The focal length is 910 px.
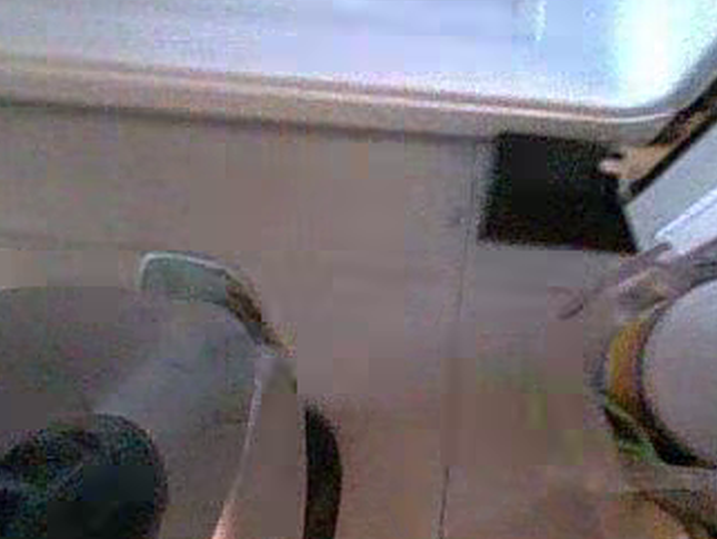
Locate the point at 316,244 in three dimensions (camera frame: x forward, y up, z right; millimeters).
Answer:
(569, 15, -26)

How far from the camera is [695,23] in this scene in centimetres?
41.8

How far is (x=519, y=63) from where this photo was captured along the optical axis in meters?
0.449

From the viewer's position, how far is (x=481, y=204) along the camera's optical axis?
1.831 feet

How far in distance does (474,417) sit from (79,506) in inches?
19.57

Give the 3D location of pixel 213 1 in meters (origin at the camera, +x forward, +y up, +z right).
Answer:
(0.466, 0.133, -0.072)

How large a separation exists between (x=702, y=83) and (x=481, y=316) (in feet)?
0.683

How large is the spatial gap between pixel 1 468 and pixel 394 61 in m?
0.401

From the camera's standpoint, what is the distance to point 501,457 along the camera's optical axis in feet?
1.827

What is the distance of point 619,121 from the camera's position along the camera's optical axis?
1.415 ft

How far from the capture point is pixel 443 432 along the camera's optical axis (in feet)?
1.843

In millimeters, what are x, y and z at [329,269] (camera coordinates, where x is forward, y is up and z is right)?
(571, -1, -18)

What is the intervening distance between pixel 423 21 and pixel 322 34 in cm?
5.1

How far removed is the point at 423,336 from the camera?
0.568 meters

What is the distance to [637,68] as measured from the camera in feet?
1.415

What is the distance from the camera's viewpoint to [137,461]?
0.096 m

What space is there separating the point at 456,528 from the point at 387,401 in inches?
3.59
